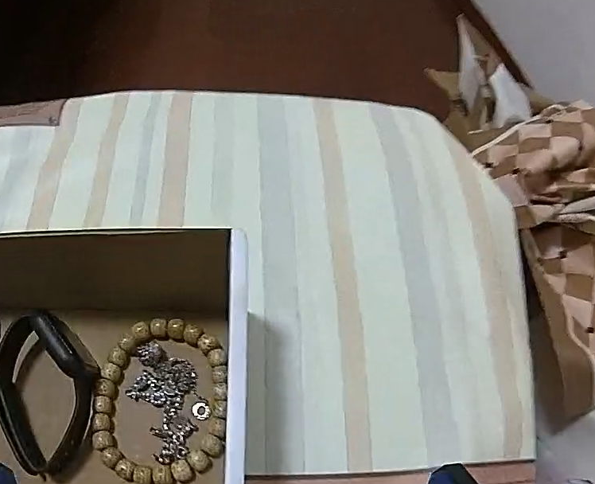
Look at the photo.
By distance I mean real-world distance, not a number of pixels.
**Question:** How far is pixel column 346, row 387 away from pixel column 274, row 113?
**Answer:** 190 mm

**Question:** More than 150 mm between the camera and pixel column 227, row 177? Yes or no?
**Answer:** yes

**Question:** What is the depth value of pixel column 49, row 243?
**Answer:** 188 mm

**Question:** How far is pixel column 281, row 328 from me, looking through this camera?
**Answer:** 246 mm

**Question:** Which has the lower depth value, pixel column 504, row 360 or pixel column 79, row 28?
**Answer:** pixel column 504, row 360

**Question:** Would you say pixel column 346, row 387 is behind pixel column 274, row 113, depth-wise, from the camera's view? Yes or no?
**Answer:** no

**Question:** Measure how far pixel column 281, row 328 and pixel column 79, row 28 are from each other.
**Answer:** 1262 mm

